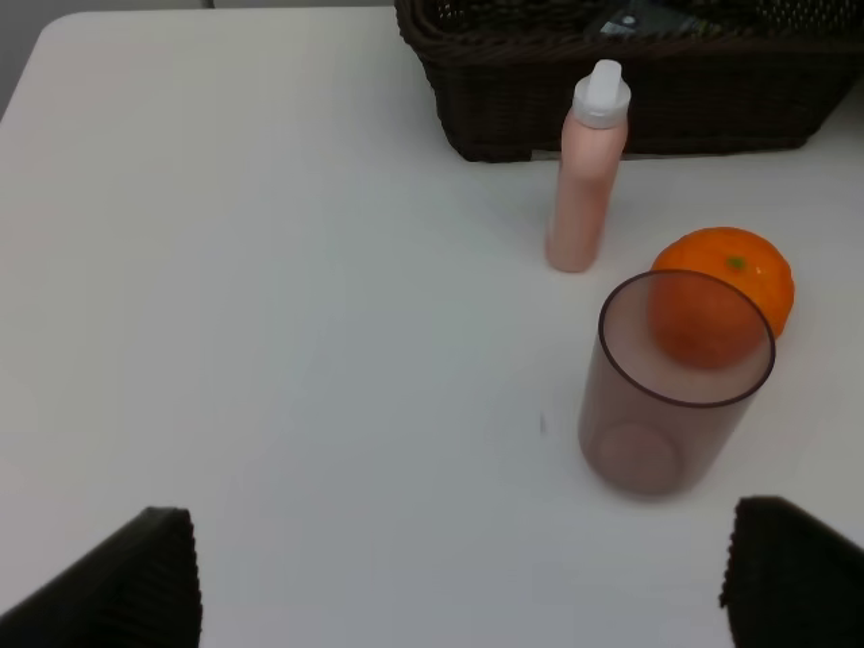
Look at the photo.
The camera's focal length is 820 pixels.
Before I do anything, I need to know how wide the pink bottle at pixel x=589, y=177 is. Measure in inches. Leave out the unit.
1.2

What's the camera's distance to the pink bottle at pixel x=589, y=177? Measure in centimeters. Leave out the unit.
42.9

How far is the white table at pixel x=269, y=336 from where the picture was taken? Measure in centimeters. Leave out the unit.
45.9

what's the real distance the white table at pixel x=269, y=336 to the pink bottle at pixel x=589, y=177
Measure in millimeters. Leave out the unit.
194

